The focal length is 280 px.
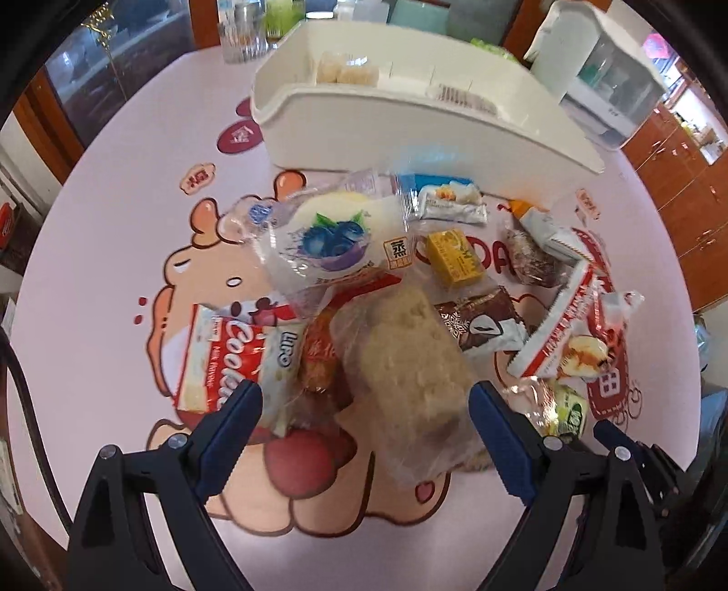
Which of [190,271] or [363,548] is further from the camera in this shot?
[190,271]

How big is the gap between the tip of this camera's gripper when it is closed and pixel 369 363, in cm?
1.1

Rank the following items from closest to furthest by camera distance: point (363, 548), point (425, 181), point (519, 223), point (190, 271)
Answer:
1. point (363, 548)
2. point (190, 271)
3. point (425, 181)
4. point (519, 223)

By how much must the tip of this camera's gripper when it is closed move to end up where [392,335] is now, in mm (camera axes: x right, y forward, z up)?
(16, 10, 21)

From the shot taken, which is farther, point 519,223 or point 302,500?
point 519,223

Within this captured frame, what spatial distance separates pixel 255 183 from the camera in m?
0.207

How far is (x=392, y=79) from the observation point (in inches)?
11.54

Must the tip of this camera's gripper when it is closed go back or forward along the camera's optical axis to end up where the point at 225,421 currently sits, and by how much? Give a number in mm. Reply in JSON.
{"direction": "back", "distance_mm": 51}

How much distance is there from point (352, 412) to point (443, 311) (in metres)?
0.087

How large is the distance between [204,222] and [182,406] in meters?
0.139

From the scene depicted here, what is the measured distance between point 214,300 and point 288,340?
6.9 centimetres

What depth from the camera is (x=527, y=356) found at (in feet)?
0.555

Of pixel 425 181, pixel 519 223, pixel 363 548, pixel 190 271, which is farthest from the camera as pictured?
pixel 519 223

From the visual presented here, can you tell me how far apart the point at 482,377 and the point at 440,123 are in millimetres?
180

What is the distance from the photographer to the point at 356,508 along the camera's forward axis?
0.140 meters

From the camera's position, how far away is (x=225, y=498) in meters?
0.131

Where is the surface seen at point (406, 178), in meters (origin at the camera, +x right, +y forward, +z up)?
(0.036, 0.211, 0.107)

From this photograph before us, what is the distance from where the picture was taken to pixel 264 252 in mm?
139

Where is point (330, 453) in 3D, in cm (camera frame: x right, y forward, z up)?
(-1.9, 15.1, -8.7)

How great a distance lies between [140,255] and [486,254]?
286mm

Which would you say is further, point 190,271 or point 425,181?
point 425,181

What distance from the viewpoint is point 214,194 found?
19.9 centimetres

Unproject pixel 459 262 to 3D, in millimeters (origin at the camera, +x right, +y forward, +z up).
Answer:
(66, 179, 31)

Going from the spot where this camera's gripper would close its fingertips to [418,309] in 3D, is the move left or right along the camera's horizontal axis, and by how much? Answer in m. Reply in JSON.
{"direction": "right", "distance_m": 0.031}

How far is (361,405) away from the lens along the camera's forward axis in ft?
0.534

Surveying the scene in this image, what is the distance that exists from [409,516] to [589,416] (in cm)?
18.2

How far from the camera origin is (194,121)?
23.3 centimetres
